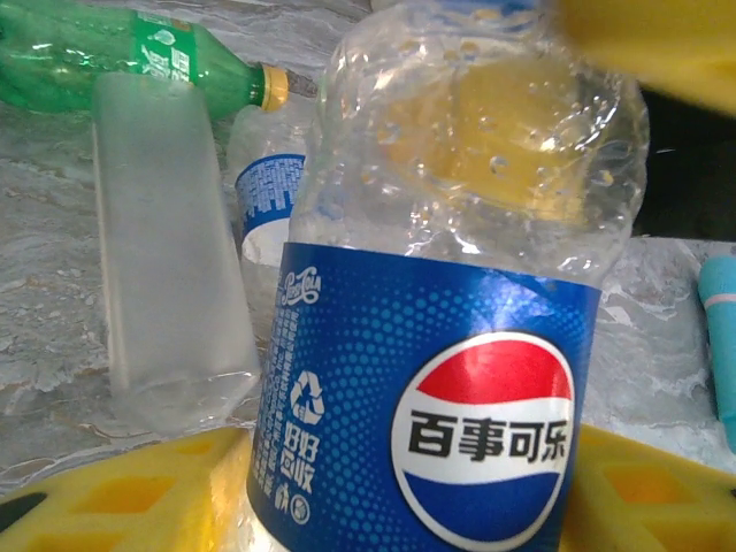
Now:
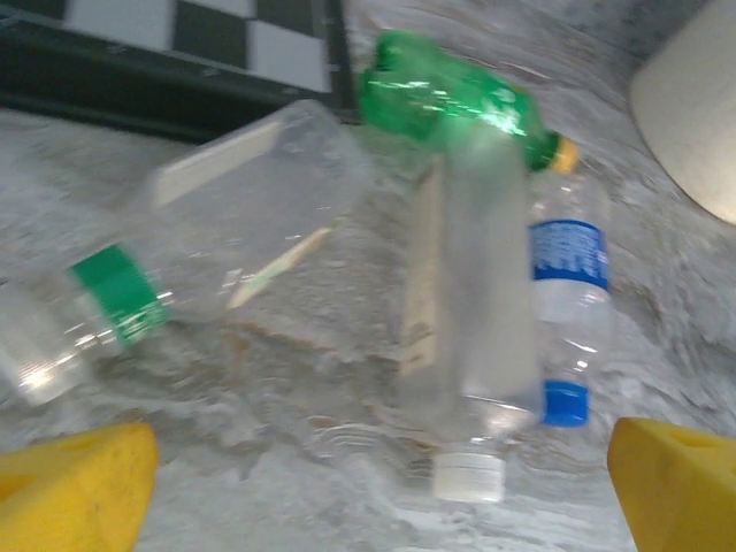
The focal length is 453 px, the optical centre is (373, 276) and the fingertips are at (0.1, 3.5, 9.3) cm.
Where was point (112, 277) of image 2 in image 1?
out of view
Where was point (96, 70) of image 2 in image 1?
out of view
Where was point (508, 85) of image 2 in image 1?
[168, 24]
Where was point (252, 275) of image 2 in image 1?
out of view
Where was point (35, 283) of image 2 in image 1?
out of view
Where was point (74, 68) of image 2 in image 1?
out of view
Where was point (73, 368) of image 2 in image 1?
out of view
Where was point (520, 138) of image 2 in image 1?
[203, 81]
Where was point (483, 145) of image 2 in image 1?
[144, 101]
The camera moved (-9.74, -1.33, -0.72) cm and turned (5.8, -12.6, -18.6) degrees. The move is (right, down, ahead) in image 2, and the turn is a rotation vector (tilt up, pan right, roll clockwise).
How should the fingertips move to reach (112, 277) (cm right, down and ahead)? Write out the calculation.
Same point in image 1: out of view, so can't triangulate
Depth by eye: about 15.3 cm
Right of the camera = (x - centre x) * depth / focal length = (112 - 373) * 15.3 / 453 = -8.8 cm
Down from the camera = (y - centre y) * depth / focal length = (277 - 276) * 15.3 / 453 = 0.0 cm
From the fingertips = (right, down, depth) - fingertips = (-8.8, 0.0, 15.3) - (0.1, 3.5, 9.3) = (-8.9, -3.5, 6.0) cm
Between the fingers? no
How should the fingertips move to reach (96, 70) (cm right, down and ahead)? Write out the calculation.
Same point in image 1: out of view, so can't triangulate
Depth by eye: about 19.6 cm
Right of the camera: about -12.2 cm
Down from the camera: about -9.0 cm
From the fingertips = (right, down, depth) - fingertips = (-12.2, -9.0, 19.6) - (0.1, 3.5, 9.3) = (-12.3, -12.5, 10.3) cm
Between the fingers? no
